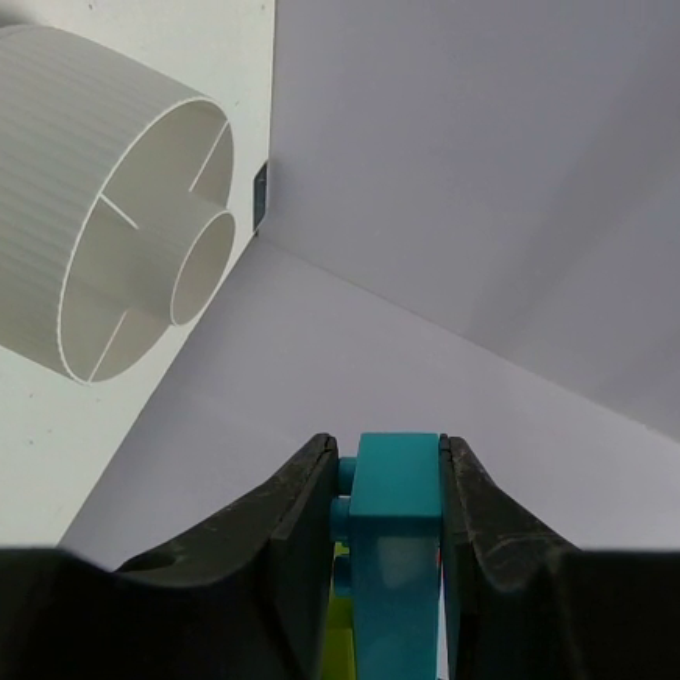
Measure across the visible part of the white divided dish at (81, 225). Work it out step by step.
Physical span ≈ 14.8 cm
Edge pixels: (79, 38), (79, 381)
Apparent span = 381 - 38 = 343 px
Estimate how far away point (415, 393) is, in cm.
84.3
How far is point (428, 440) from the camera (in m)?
0.142
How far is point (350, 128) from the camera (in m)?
0.628
